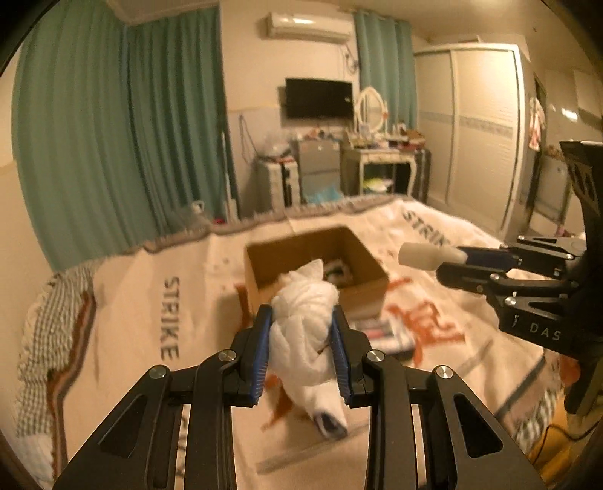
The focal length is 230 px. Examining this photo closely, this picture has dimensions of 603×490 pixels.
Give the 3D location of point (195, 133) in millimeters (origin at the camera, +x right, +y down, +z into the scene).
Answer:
(-968, -1135, 1830)

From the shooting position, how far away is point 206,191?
2130 mm

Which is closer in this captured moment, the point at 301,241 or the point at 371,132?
the point at 301,241

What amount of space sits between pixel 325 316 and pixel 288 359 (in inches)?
1.03

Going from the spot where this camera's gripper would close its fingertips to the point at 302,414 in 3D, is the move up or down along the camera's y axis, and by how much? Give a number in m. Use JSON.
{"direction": "down", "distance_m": 0.195}

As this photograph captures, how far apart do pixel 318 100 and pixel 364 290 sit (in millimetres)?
2231

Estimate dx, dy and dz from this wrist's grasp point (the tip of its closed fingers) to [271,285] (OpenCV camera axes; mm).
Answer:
(-59, 35, 373)

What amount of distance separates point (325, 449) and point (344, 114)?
8.348 feet

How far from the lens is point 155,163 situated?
1.78 meters

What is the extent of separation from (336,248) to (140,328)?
18.39 inches

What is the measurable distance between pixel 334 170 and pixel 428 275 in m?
1.73

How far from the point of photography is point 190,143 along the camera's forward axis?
72.41 inches

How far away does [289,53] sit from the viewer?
164.4 cm

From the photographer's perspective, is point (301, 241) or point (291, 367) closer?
point (291, 367)

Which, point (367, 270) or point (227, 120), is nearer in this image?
point (367, 270)

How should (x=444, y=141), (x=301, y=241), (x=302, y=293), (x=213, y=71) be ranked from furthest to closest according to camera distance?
1. (x=444, y=141)
2. (x=213, y=71)
3. (x=301, y=241)
4. (x=302, y=293)

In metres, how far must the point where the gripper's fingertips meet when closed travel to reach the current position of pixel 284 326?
0.03

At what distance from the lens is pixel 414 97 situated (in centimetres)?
212.8

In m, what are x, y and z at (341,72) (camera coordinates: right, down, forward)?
(0.452, -1.901, 1.869)

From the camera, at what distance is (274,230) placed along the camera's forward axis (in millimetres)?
680

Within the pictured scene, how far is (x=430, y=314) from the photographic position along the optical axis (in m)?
0.39

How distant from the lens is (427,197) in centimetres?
247.8

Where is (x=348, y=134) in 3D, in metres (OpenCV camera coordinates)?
(0.507, -1.218, 2.130)

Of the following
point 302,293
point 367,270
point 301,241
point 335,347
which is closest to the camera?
point 335,347

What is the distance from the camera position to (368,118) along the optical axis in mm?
2147

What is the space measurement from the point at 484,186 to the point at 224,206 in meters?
2.67

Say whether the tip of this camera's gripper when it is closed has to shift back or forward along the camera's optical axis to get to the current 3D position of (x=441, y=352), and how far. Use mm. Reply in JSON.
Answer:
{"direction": "forward", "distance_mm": 172}
